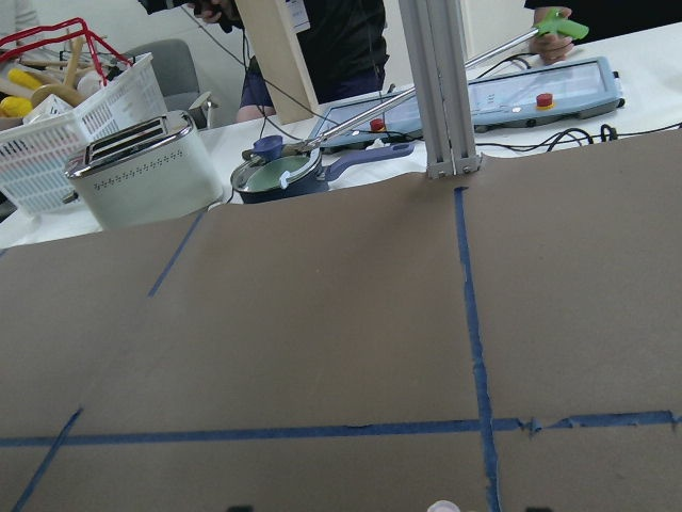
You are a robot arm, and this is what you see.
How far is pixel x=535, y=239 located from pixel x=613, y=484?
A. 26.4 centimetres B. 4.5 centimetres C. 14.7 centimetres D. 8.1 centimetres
A.
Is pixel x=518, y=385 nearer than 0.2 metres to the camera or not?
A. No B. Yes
A.
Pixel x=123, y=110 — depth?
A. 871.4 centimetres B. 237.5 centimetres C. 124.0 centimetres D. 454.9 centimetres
C.
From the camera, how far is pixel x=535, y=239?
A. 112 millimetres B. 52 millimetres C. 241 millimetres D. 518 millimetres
D.
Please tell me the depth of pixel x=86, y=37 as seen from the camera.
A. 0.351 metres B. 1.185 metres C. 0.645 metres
B.
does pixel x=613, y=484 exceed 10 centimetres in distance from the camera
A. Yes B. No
A.
